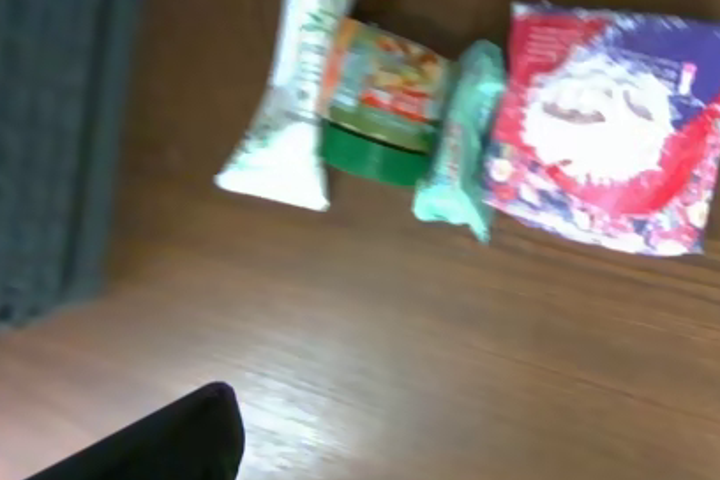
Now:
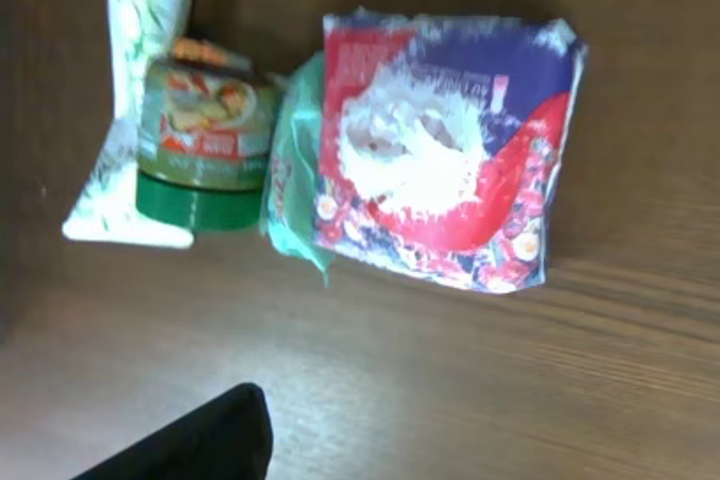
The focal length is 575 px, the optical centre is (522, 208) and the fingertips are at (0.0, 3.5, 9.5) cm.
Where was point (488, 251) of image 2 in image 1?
[662, 216]
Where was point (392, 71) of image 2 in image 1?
[589, 51]
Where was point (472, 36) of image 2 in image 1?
[664, 27]
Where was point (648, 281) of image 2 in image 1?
out of view
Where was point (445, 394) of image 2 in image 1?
[573, 360]
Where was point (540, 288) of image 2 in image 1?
[685, 263]
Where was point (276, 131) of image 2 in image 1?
[452, 101]
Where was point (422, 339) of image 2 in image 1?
[555, 307]
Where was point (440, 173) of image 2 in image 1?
[629, 142]
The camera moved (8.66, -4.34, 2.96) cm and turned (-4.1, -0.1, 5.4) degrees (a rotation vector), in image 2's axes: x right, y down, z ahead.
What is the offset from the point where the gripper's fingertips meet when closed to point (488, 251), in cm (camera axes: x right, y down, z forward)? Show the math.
Same point in image 1: (662, 216)
Lens distortion: small
Without the rotation = (662, 216) rotated by (4.1, 0.1, -5.4) degrees = (662, 162)
Parallax in x = 662 − 488 = 174 px
Pixels from centre = 662 − 522 = 140 px
Depth = (focal length × move right − pixels from centre × move ahead) / parallax = (575 × 8.66 − 140 × 2.96) / 174 = (4979.5 − 414.4) / 174 = 4565.1 / 174 = 26.2 cm
Right of the camera = (x − centre x) × depth / focal length = (488 − 522) × 26.2 / 575 = -1.5 cm
Down from the camera = (y − centre y) × depth / focal length = (251 − 208) × 26.2 / 575 = 2.0 cm
Offset = (right, down, depth) − fingertips = (-1.5, 2.0, 26.2) − (0.0, 3.5, 9.5) = (-1.5, -1.5, 16.7) cm
Would the fingertips close on that exact spot? no
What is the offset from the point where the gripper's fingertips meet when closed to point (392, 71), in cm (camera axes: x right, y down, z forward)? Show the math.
Same point in image 1: (589, 51)
Lens distortion: small
Without the rotation = (589, 51) rotated by (4.1, 0.1, -5.4) degrees = (574, 0)
Parallax in x = 574 − 392 = 182 px
Pixels from centre = 574 − 522 = 52 px
Depth = (focal length × move right − pixels from centre × move ahead) / parallax = (575 × 8.66 − 52 × 2.96) / 182 = (4979.5 − 153.92) / 182 = 4825.58 / 182 = 26.5 cm
Right of the camera = (x − centre x) × depth / focal length = (392 − 522) × 26.5 / 575 = -6.0 cm
Down from the camera = (y − centre y) × depth / focal length = (71 − 208) × 26.5 / 575 = -6.3 cm
Offset = (right, down, depth) − fingertips = (-6.0, -6.3, 26.5) − (0.0, 3.5, 9.5) = (-6.0, -9.8, 17.0) cm
Would the fingertips close on that exact spot? no
